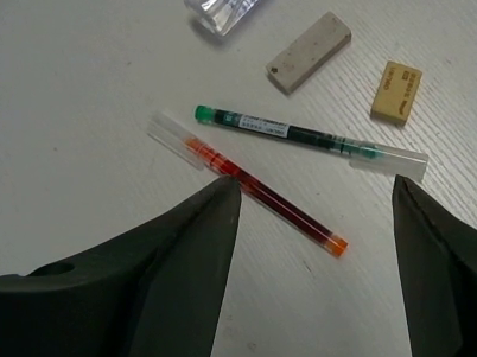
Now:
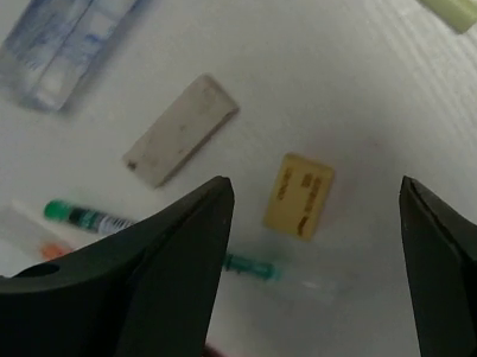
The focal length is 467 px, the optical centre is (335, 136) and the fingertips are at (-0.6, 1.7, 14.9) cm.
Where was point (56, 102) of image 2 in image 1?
[221, 30]
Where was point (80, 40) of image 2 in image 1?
out of view
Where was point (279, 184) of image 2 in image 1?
[385, 79]
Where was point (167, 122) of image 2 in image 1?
[303, 41]
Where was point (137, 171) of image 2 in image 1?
[277, 74]
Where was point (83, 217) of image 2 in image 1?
[226, 116]
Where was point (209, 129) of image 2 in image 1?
[334, 45]
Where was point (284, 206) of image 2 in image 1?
[388, 94]
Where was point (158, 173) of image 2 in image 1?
[294, 75]
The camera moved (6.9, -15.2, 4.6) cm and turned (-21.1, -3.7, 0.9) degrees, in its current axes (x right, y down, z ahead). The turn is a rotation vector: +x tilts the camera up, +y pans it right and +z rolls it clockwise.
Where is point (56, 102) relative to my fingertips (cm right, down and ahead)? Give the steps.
Match in image 1: (221, 30)
Lens distortion: small
With the camera's turn undone = (221, 30) rotated by (21.1, 3.7, -0.9) degrees = (233, -172)
Disparity in y = -172 − 102 = -274 px
Pixels from centre = -172 − 136 = -308 px
Depth = (focal length × move down − pixels from centre × move ahead) ÷ disparity = (467 × (-15.2) − (-308) × 4.6) ÷ (-274) = (-7098.4 − (-1416.8)) ÷ (-274) = -5681.6 ÷ (-274) = 20.7 cm
Right of the camera = (x − centre x) × depth ÷ focal length = (56 − 335) × 20.7 ÷ 467 = -12.4 cm
Down from the camera = (y − centre y) × depth ÷ focal length = (102 − 136) × 20.7 ÷ 467 = -1.5 cm
From the fingertips = (right, down, depth) − fingertips = (-12.4, -1.5, 20.7) − (-0.6, 1.7, 14.9) = (-11.8, -3.2, 5.8) cm
Between the fingers? no
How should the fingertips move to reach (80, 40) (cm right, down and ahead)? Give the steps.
Match in image 1: out of view, so can't triangulate
Depth by eye ≈ 19.4 cm
Right of the camera = (x − centre x) × depth ÷ focal length = (80 − 335) × 19.4 ÷ 467 = -10.6 cm
Down from the camera = (y − centre y) × depth ÷ focal length = (40 − 136) × 19.4 ÷ 467 = -4.0 cm
From the fingertips = (right, down, depth) − fingertips = (-10.6, -4.0, 19.4) − (-0.6, 1.7, 14.9) = (-10.0, -5.7, 4.5) cm
Between the fingers? no
